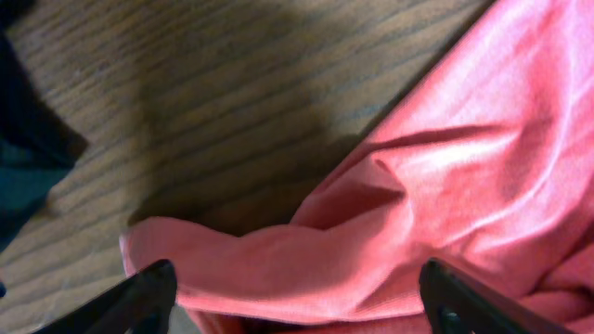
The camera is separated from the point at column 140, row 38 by 140 mm.
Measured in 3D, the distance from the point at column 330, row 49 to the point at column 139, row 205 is 120 mm.
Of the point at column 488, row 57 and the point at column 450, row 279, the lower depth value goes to the point at column 450, row 279.
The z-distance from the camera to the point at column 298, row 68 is 139 mm.
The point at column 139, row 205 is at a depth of 151 mm.
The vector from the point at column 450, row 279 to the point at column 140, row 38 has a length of 157 mm.
